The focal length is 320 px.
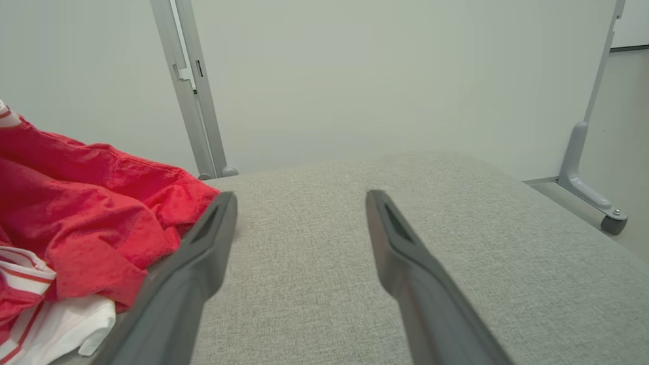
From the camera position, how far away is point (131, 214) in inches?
10.22

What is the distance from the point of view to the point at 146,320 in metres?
0.063

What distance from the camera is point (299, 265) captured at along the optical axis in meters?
0.291

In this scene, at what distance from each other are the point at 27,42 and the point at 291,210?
60.3 cm

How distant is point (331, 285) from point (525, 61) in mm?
729

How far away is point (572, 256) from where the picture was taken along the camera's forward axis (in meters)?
0.310

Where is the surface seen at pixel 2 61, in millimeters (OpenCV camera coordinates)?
(-605, -228, 519)

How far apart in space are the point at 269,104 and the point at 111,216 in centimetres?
46.8

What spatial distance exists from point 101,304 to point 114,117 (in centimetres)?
51.7

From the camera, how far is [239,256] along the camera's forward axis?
0.989 feet

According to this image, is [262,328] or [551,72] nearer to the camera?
[262,328]

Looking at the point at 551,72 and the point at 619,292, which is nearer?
the point at 619,292

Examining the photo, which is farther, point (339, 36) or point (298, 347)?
point (339, 36)

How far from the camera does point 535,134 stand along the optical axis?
0.853m

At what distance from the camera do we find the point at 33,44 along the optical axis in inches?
20.45

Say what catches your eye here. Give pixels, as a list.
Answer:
- garment (35,202)

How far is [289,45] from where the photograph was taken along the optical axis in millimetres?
614

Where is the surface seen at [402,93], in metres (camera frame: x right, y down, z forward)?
(0.167, -0.194, 0.716)
